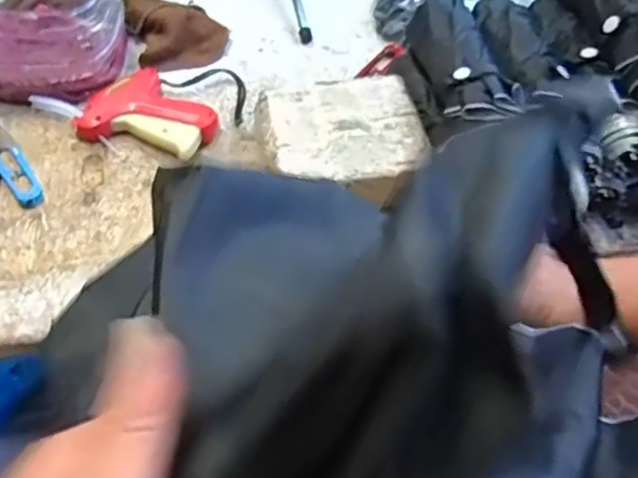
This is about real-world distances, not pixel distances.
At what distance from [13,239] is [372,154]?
0.309m

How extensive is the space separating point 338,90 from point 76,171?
0.820 ft

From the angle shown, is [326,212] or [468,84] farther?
[468,84]

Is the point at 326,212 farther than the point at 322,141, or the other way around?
the point at 322,141

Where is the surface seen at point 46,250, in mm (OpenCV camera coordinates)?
(-226, 10, 488)

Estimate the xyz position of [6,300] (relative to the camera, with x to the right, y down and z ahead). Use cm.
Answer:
(-24.4, 4.8, 45.8)

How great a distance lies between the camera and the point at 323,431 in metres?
0.160

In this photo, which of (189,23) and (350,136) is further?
(189,23)

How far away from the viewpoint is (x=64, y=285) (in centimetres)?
46.7

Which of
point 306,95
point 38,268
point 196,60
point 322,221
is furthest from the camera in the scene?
point 196,60

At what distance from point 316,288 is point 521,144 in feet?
0.307

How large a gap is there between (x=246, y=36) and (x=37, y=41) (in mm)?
219

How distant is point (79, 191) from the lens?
528 millimetres

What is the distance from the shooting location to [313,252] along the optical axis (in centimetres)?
24.7

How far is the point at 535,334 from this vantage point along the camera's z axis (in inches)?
12.05

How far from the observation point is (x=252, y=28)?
0.680 metres

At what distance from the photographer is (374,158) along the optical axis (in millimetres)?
498

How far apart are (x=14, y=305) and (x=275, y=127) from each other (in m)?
0.255

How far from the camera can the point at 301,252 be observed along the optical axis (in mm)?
247

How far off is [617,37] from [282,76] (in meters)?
0.307

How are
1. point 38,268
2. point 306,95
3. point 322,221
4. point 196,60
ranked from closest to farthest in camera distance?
point 322,221 < point 38,268 < point 306,95 < point 196,60

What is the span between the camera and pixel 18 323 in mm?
444

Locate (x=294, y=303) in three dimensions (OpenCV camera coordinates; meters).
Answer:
(-0.010, 0.025, 0.239)
